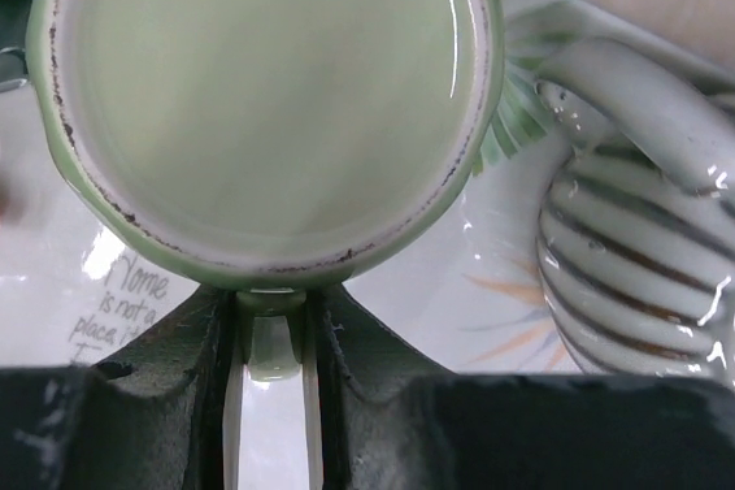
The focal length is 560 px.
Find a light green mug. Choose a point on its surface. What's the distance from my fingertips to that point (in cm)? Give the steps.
Where the fingertips would meet: at (276, 259), depth: about 14.9 cm
Light green mug: at (265, 53), depth: about 9.0 cm
Forward = object depth - fingertip depth = 9.0 - 14.9 = -5.9 cm
Right of the fingertips: about 0.0 cm
Down from the fingertips: about -4.1 cm
Distance = sqrt(forward^2 + right^2 + down^2) = sqrt((-5.9)^2 + 0.0^2 + (-4.1)^2) = 7.2 cm
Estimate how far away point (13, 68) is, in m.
0.150
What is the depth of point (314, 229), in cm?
9.6
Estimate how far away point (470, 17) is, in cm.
9.0
